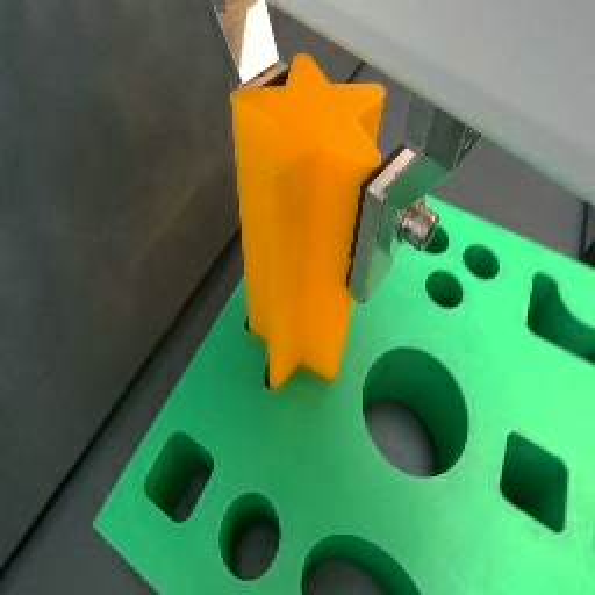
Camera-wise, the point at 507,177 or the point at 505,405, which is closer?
I'd say the point at 505,405.
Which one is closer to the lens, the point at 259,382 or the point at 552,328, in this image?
It's the point at 259,382.
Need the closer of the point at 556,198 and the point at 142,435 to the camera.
It's the point at 142,435.
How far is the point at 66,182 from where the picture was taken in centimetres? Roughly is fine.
I'd say 23 cm.
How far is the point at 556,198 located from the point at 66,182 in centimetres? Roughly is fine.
It's about 40 cm.
